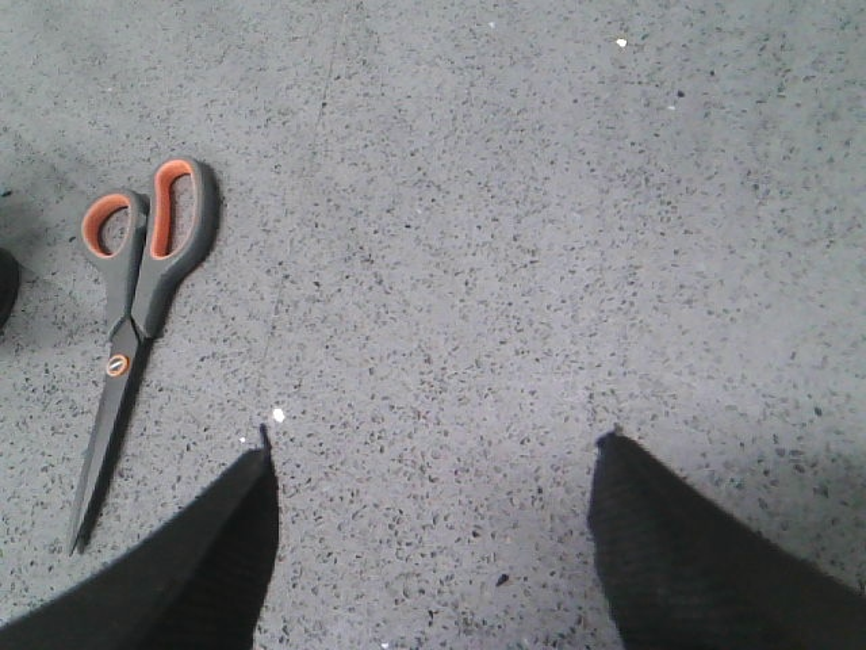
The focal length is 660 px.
How far do I shift left or right to line up with the scissors at x=142, y=271? A rough figure will do.
14 cm left.
What is the forward (approach-axis) distance from the jaw tips to the scissors at x=142, y=271? A rough figure will do.
About 21 cm.
